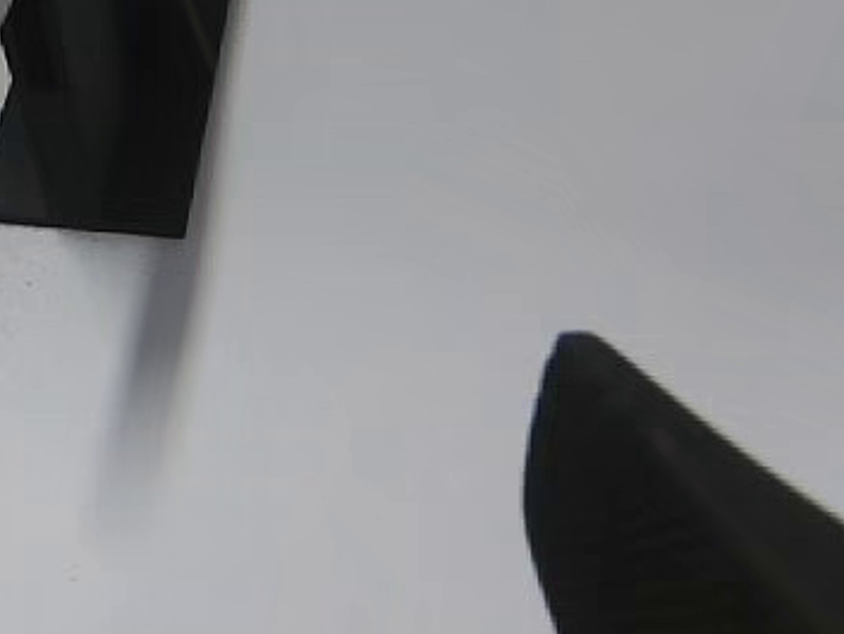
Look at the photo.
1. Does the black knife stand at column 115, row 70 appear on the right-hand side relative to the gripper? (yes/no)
No
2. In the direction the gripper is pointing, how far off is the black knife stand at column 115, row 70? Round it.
11 inches
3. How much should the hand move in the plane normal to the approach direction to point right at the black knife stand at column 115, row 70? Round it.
Left by 2 inches and down by 2 inches
